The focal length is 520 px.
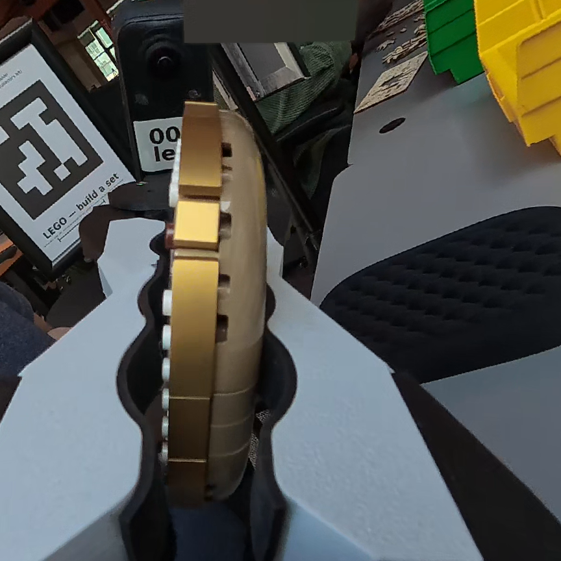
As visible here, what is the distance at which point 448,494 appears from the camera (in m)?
0.074

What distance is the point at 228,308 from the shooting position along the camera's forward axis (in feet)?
0.320

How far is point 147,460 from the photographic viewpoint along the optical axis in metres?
0.074

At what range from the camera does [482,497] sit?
0.243 ft

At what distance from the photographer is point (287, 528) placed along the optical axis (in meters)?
0.069

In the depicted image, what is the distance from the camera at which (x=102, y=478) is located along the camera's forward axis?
0.230 ft

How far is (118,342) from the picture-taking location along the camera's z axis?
3.87 inches

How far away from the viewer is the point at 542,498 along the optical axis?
0.751 feet

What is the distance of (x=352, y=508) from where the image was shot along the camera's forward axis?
0.070 meters
